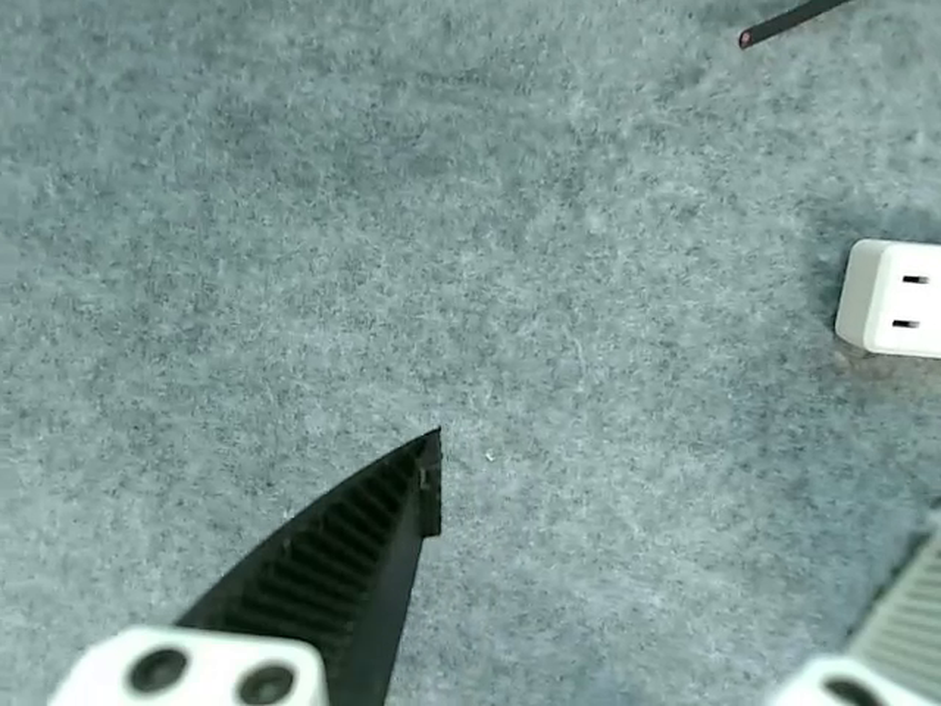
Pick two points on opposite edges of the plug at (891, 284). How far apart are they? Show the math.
Real span: about 3.0 cm
Endpoints: (887, 354), (895, 241)
Span in pixels = sqrt((895 - 887)^2 + (354 - 241)^2) = 113 px
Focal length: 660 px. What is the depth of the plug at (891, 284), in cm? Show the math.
Depth = focal length * real span / span in pixels = 660 * 3.0 / 113 = 17.5 cm
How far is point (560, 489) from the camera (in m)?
0.215
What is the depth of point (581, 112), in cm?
19.8
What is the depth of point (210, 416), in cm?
22.9
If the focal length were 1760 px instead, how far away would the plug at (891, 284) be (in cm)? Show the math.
Depth = focal length * real span / span in pixels = 1760 * 3.0 / 113 = 46.7 cm
